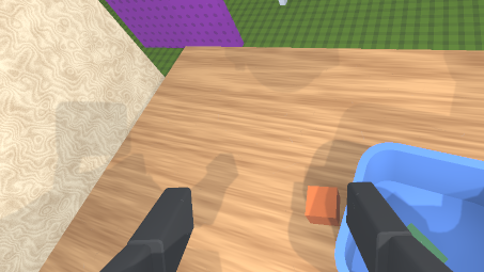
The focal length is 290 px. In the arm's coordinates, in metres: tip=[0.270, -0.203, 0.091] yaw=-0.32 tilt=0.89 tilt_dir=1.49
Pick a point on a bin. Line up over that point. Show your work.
Bin: pixel (459, 221)
Where the gripper would land, going straight down: (328, 269)
Offset right in the image ≈ 0.116 m
Offset up in the image ≈ 0.027 m
Image right, in the arm's axes = (cos(yaw), sin(yaw)) = (cos(-0.32), sin(-0.32)) = (0.949, -0.315)
Image up, in the arm's axes = (-sin(yaw), cos(yaw)) = (0.315, 0.949)
Move = offset right × image right + offset up × image up = 0.116 × (0.949, -0.315) + 0.027 × (0.315, 0.949) = (0.119, -0.011) m
New position = tip + move = (0.270, -0.203) + (0.119, -0.011) = (0.389, -0.214) m
Distance to move = √(0.119² + (-0.011)²) = 0.120 m
Already lined up (within 0.02 m)? 0.120 ≥ 0.02, so no
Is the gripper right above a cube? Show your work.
Cube: pixel (323, 205)
Where the gripper would land, going straight down: (328, 269)
Offset right in the image ≈ 0.007 m
Offset up in the image ≈ 0.046 m
Image right, in the arm's axes = (cos(yaw), sin(yaw)) = (cos(-0.32), sin(-0.32)) = (0.949, -0.315)
Image up, in the arm's axes = (-sin(yaw), cos(yaw)) = (0.315, 0.949)
Move = offset right × image right + offset up × image up = 0.007 × (0.949, -0.315) + 0.046 × (0.315, 0.949) = (0.021, 0.041) m
New position = tip + move = (0.270, -0.203) + (0.021, 0.041) = (0.291, -0.162) m
Distance to move = √(0.021² + 0.041²) = 0.046 m
Lined up (within 0.02 m)? 0.046 ≥ 0.02, so no
